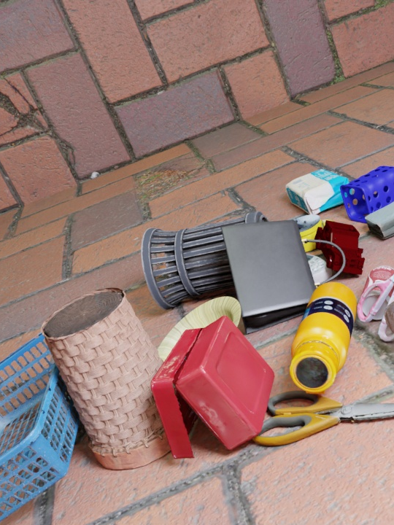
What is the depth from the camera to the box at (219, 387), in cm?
89.7
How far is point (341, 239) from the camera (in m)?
1.216
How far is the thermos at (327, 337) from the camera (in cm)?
94.9
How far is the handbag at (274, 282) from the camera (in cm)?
115.2
